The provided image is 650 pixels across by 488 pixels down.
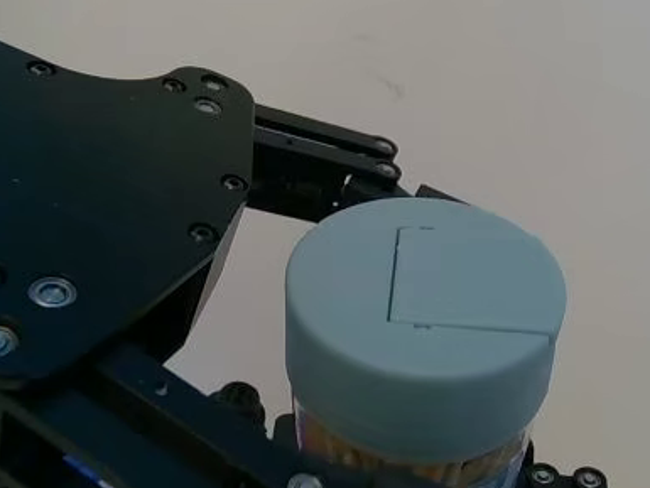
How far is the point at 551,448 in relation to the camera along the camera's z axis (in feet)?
1.382

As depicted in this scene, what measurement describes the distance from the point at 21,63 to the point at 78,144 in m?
0.028

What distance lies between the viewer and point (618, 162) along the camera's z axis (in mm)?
384

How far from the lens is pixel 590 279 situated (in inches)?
15.70

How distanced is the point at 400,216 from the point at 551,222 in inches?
11.75

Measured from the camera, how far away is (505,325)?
115 millimetres

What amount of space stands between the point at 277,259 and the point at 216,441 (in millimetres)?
417

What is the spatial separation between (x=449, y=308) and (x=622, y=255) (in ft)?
1.024

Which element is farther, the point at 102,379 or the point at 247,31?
the point at 247,31

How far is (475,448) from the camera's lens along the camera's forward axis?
117 millimetres

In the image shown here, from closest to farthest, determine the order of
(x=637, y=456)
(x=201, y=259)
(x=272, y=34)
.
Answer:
(x=201, y=259) → (x=637, y=456) → (x=272, y=34)

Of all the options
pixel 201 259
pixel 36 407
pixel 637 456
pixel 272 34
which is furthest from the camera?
pixel 272 34

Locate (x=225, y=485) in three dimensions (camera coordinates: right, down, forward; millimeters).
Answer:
(-15, 36, 102)

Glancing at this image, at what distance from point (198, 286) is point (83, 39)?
55.0 centimetres

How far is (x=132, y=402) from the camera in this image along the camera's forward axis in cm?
10.5

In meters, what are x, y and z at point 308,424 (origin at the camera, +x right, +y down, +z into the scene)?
(-0.003, 0.034, 0.127)

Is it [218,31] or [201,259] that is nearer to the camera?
[201,259]

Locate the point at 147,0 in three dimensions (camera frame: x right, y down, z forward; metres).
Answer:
(-0.148, -0.204, 0.563)

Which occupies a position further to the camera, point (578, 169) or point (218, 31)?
point (218, 31)

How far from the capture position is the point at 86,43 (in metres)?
0.603

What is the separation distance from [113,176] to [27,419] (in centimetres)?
4.8

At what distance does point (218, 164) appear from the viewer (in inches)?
5.60

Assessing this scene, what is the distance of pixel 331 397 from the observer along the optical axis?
0.116m
